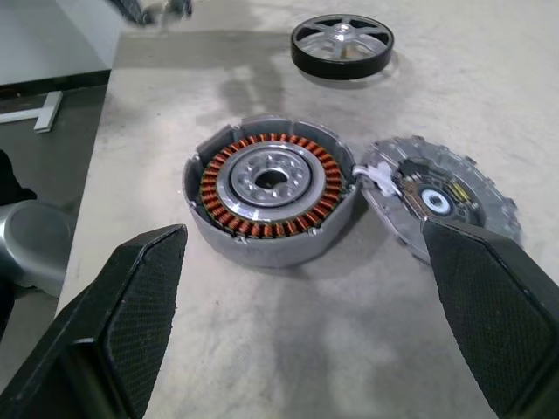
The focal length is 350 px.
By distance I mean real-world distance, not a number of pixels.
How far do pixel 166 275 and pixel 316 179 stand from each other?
120mm

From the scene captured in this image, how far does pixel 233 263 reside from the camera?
18.6cm

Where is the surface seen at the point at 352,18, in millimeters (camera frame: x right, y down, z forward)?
(66, -166, 299)

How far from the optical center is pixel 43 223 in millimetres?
355

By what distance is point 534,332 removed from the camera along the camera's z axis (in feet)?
0.199

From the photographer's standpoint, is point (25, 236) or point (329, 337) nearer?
point (329, 337)

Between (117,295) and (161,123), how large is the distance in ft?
0.734

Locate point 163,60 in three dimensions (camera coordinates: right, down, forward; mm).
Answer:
(-105, -140, 324)

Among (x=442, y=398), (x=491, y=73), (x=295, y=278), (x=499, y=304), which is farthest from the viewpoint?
(x=491, y=73)

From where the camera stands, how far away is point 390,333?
0.523 ft

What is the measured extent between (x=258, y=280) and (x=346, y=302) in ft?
0.148

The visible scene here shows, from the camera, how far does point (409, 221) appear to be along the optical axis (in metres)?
0.169

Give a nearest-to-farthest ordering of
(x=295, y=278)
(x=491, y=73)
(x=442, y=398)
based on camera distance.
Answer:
(x=442, y=398) → (x=295, y=278) → (x=491, y=73)

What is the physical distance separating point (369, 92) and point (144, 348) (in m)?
0.260

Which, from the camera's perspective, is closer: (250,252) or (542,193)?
(250,252)

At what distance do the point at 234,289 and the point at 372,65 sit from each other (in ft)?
0.652

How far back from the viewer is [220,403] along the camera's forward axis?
0.146 meters

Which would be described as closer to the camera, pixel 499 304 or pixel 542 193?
pixel 499 304

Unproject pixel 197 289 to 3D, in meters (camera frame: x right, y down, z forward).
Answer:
(-0.040, 0.041, 0.179)

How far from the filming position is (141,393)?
7.0cm

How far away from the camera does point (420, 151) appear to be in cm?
20.7

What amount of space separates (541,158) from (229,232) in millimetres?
202

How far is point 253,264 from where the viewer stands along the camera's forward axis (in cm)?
17.7
